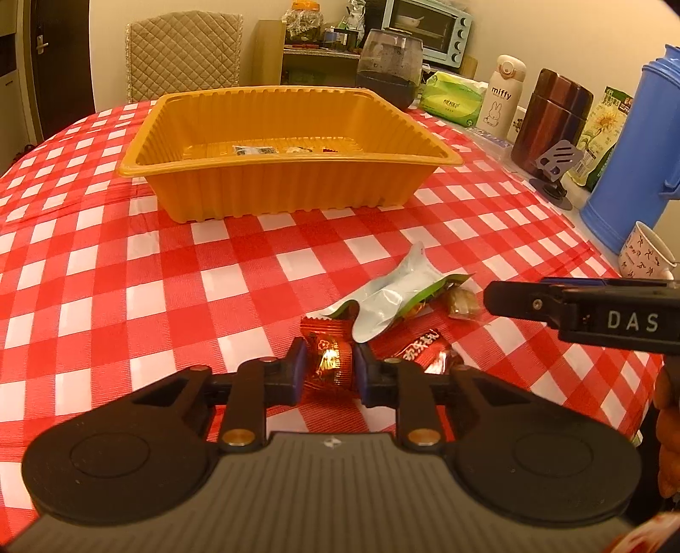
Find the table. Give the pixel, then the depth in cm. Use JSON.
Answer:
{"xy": [170, 276], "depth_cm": 19.5}

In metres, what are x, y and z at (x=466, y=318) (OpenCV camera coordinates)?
(0.090, 0.033, 0.196)

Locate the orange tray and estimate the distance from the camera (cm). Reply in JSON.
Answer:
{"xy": [289, 187], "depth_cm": 23.4}

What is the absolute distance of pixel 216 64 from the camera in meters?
0.916

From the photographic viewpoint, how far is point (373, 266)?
230mm

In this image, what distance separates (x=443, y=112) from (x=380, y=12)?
76.1 centimetres

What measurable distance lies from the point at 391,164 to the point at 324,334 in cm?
14.9

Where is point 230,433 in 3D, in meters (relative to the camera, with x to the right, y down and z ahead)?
(-0.022, 0.036, 0.060)

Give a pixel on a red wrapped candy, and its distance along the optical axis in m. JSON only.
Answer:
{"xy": [330, 361], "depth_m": 0.142}

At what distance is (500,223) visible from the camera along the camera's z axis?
1.014 ft

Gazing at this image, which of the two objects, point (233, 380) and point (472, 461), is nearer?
point (472, 461)

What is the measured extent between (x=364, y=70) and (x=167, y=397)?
2.023 feet

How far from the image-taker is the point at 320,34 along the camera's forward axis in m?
0.986

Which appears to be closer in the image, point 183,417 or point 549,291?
point 183,417

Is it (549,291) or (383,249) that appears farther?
(383,249)

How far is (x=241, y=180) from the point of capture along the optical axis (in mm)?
212

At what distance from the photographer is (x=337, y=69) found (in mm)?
1289

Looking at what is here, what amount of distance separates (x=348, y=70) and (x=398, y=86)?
992 mm

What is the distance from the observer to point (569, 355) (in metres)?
0.190

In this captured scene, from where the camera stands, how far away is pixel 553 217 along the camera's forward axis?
350mm
